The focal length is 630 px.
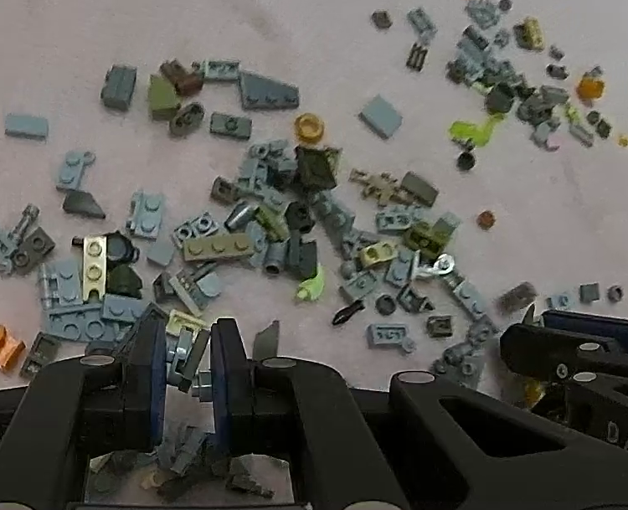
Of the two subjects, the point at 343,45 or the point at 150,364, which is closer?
the point at 150,364

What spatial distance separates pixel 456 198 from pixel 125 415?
0.656 feet

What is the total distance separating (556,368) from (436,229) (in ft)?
0.249

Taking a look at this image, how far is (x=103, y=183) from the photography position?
21.3 centimetres

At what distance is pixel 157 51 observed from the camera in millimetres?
242

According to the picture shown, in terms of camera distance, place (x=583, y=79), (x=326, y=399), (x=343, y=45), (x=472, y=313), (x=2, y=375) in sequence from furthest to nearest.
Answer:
(x=583, y=79) > (x=343, y=45) > (x=472, y=313) > (x=2, y=375) > (x=326, y=399)

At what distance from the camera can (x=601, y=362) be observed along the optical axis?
178mm

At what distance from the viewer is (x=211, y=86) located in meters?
0.244

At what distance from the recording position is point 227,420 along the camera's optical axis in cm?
9.8

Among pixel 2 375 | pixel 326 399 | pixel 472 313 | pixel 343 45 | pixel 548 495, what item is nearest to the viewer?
pixel 548 495

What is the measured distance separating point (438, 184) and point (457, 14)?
0.365 ft

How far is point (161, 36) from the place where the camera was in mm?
245

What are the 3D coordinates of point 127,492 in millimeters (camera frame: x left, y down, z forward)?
(55, 75, 180)

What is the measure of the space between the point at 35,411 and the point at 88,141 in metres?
0.155

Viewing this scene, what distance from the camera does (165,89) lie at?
230 millimetres

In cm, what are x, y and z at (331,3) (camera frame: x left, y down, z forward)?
(-1.1, -11.9, 28.4)

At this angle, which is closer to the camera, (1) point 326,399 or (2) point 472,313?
(1) point 326,399

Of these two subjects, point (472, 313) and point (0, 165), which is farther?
point (472, 313)

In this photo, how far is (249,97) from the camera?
0.242 metres

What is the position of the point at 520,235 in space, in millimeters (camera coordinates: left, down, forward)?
(-93, -7, 272)

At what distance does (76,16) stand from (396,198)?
15.3 centimetres

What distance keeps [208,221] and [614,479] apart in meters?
0.172

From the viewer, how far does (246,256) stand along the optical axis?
0.709ft
